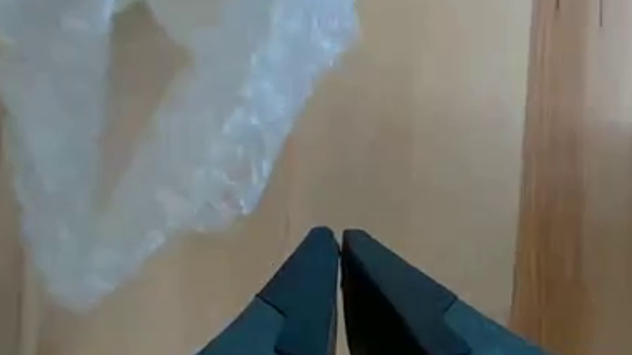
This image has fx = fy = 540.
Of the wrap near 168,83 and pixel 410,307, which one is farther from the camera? The wrap near 168,83.
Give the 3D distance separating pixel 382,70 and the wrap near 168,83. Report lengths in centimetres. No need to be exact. 7 cm.
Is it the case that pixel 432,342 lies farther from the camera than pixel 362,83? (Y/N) N.
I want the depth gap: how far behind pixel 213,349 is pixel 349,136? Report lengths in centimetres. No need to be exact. 13 cm.
